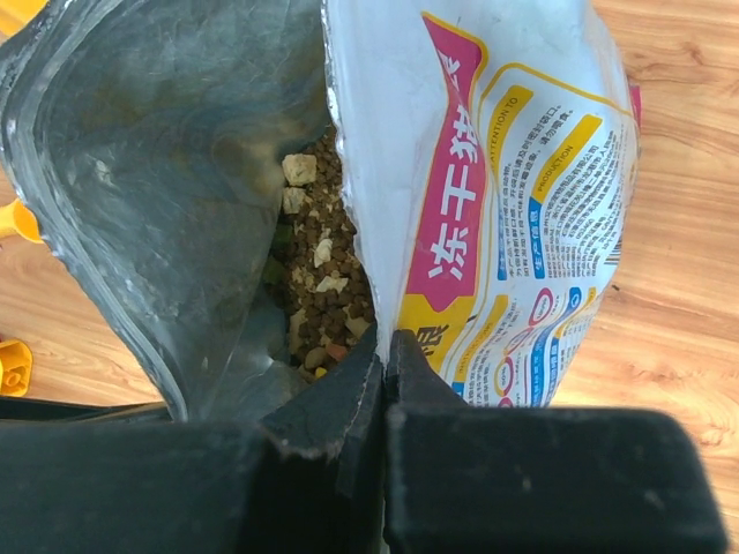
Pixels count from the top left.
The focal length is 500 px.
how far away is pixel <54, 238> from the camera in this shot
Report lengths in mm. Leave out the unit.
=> 163
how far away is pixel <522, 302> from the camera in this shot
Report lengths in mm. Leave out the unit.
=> 175
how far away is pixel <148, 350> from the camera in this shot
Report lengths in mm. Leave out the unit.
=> 177
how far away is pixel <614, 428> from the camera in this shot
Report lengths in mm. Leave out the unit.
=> 32
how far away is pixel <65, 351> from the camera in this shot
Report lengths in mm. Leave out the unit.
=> 522
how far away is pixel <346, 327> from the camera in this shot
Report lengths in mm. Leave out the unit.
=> 293
